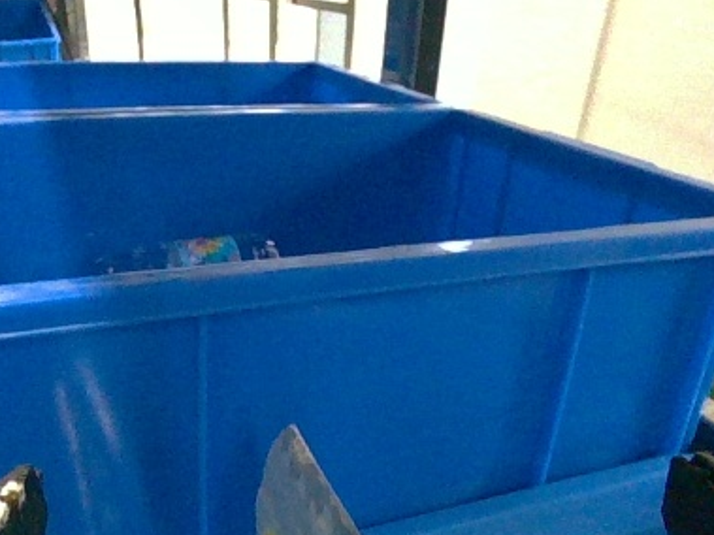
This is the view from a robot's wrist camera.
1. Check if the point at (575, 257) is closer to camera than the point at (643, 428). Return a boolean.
true
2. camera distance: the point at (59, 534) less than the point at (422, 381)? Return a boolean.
true
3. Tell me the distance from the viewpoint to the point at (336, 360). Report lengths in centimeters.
The point at (336, 360) sits about 33.2 cm away.
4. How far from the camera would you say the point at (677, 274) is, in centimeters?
It's roughly 41.3 cm from the lens.
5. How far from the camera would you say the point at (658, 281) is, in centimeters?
Close to 40.8 cm.
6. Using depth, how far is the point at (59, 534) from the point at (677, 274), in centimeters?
The distance is about 33.2 cm.
